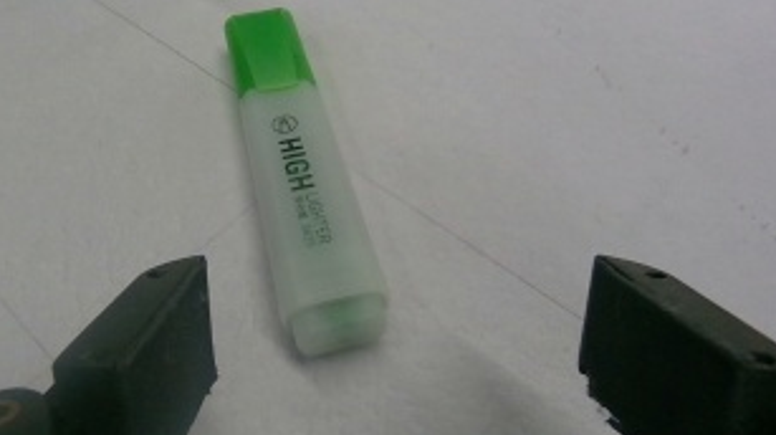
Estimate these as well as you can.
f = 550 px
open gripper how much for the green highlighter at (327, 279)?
0.024 m

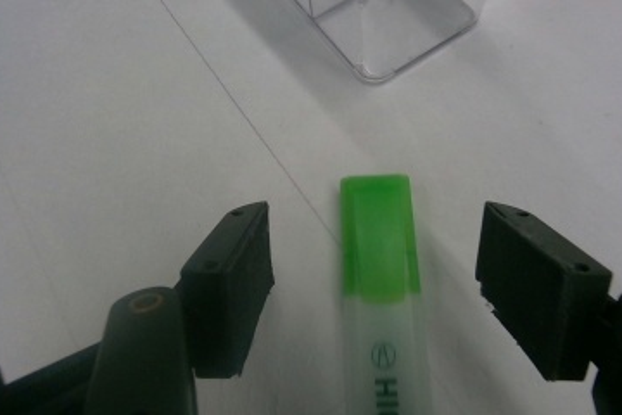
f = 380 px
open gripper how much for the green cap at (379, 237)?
0.022 m

